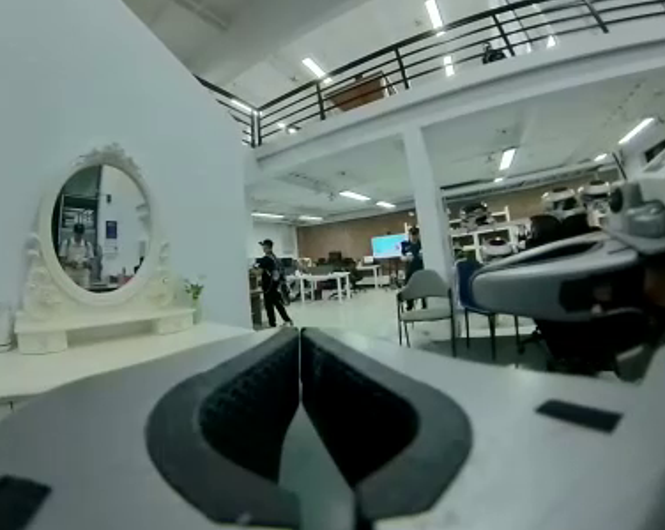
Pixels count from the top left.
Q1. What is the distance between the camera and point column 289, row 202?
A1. 511.7 centimetres.

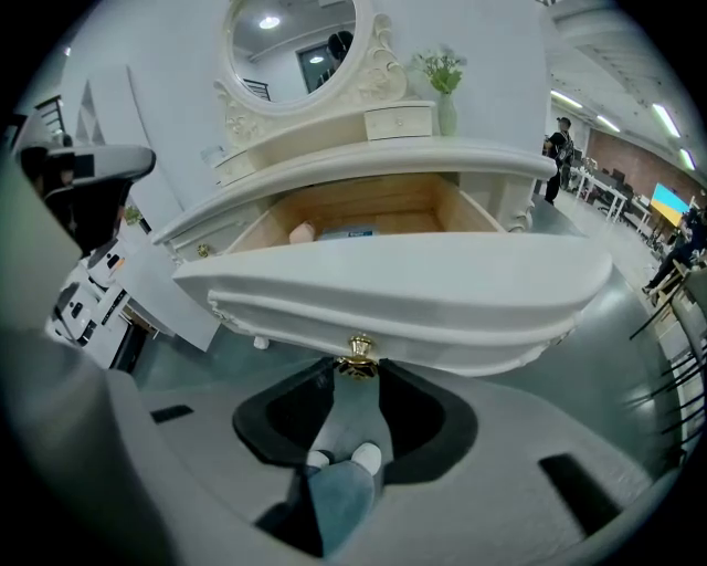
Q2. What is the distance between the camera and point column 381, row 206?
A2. 29.6 centimetres.

